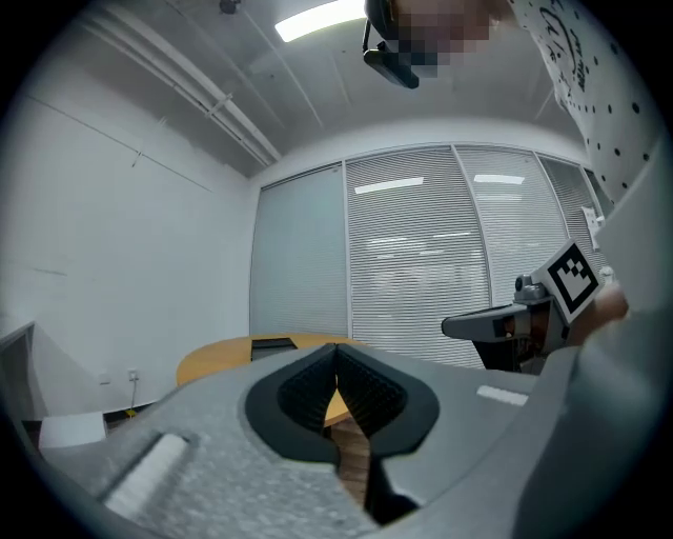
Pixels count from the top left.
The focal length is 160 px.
Question: Which has more distance from the camera: the surface at (229, 327) or the surface at (460, 167)? Reply in plain English.
Answer: Seen from the camera, of the surface at (460, 167) and the surface at (229, 327) the further one is the surface at (229, 327).

Question: How much further from the camera does the surface at (279, 330) appear to be than the surface at (456, 279)? Reply in plain English.
Answer: Seen from the camera, the surface at (279, 330) lies further off than the surface at (456, 279) by about 0.38 m.

Question: Distance from the surface at (271, 197) to the surface at (279, 330)? Reply in plain English.
Answer: Taking depth into account, the surface at (279, 330) and the surface at (271, 197) are 1.43 m apart.

